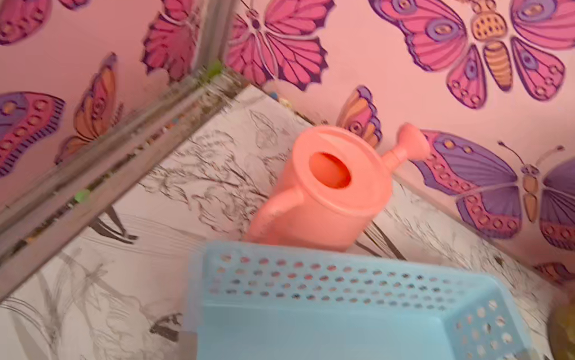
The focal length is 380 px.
How far does the pink watering can at (329, 190) lie from the point of view of this shot in centimetres? -> 30.3 cm.
Which object, the point at (416, 297) or the point at (343, 73), has more distance to the camera? -> The point at (343, 73).
What's the z-distance of the point at (207, 189) from the camera in centimetres? -> 41.6 cm.
Work out how far the point at (432, 35) is from the camera's viewpoint. Measure in centimetres. -> 46.4 cm.
